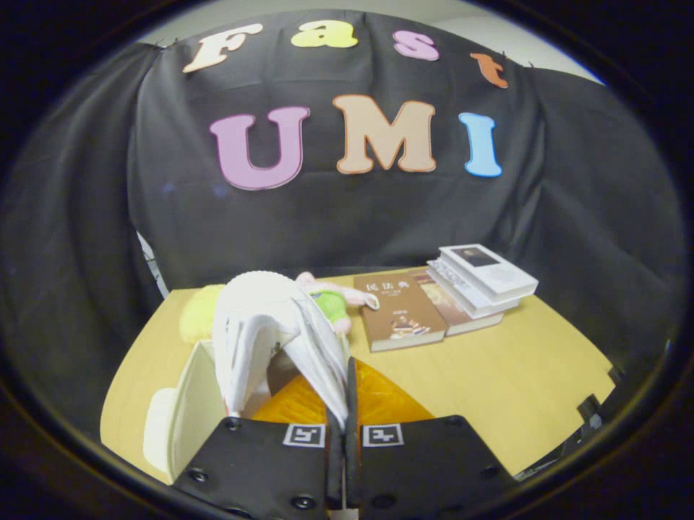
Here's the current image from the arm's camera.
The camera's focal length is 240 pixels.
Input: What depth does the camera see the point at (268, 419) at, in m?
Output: 0.072 meters
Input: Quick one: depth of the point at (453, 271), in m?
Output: 0.606 meters
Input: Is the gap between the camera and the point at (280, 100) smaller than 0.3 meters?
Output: no
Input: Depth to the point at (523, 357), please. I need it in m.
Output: 0.371 meters
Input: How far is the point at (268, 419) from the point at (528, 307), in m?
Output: 0.736 meters
